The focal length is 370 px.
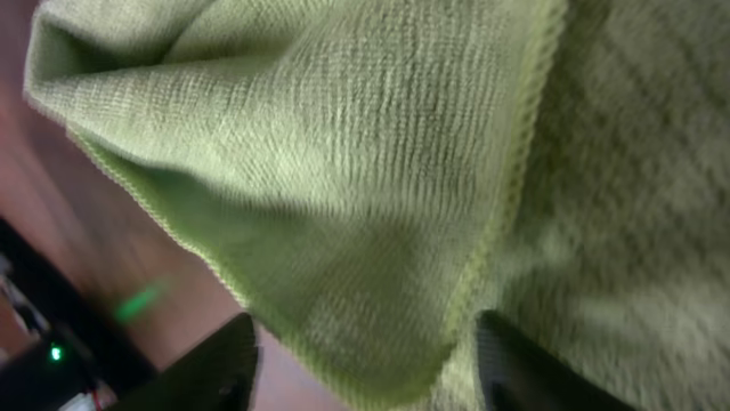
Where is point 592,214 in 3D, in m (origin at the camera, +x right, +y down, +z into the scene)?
(0.051, 0.002, 0.081)

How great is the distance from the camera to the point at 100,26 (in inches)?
4.24

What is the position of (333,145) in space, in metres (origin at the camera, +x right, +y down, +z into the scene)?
(-0.006, -0.013, 0.083)

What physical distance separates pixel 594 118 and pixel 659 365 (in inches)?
2.47

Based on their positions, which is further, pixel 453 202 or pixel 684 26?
pixel 453 202

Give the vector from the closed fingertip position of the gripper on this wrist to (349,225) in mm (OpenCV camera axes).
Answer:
(-3, -29, 4)

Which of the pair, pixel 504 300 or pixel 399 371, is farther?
pixel 504 300

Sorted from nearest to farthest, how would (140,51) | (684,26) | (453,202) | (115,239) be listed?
(684,26) → (453,202) → (140,51) → (115,239)

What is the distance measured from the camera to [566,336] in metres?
0.096

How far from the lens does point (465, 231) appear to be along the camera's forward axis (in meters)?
0.088

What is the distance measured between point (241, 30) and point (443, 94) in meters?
0.061

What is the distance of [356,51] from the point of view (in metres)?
0.075

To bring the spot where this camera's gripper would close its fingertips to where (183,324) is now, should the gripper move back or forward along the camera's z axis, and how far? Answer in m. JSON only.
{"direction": "forward", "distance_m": 0.136}

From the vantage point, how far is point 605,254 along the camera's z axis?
0.083m

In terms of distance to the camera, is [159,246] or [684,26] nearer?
[684,26]

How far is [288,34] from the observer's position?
9.5cm

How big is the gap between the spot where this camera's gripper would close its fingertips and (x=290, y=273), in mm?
25

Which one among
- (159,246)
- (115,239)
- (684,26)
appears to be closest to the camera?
(684,26)

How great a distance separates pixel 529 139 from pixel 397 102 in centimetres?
2.8

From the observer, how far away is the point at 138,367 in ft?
1.057

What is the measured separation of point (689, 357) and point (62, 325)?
0.419 m

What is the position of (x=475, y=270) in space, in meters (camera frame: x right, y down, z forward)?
(0.027, 0.016, 0.087)

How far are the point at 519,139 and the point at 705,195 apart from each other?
0.116 feet

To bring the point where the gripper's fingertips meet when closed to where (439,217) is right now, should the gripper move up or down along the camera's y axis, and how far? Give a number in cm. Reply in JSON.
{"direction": "up", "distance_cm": 3.2}

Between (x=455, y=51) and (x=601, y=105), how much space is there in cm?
3.0

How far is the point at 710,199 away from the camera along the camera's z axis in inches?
2.73

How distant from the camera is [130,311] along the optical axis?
0.275 metres
